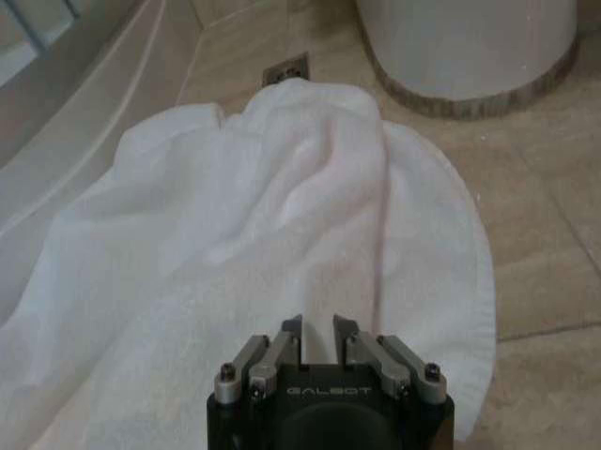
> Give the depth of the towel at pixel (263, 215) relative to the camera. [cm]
32.8
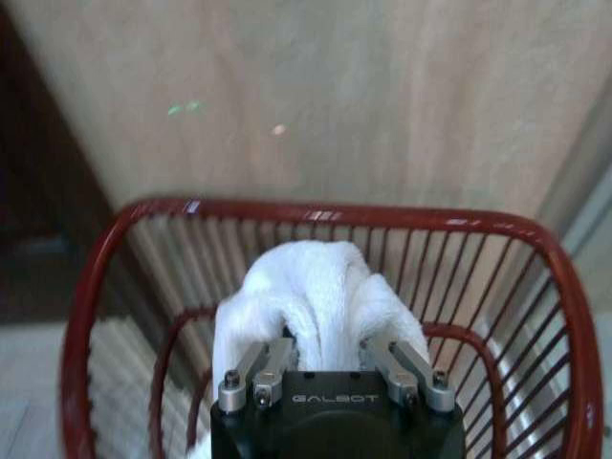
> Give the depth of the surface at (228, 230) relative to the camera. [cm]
36.5
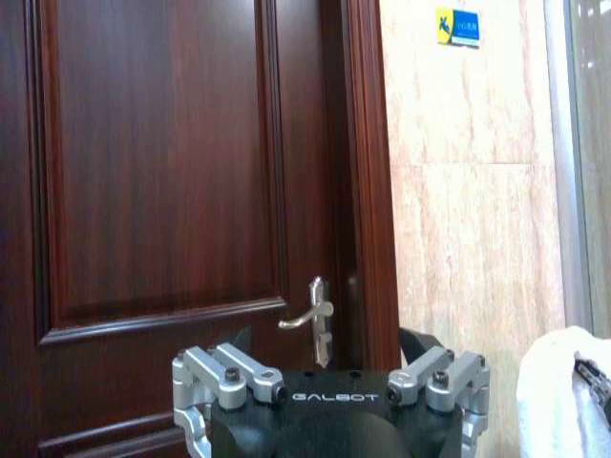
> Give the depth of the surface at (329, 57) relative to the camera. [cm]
69.5
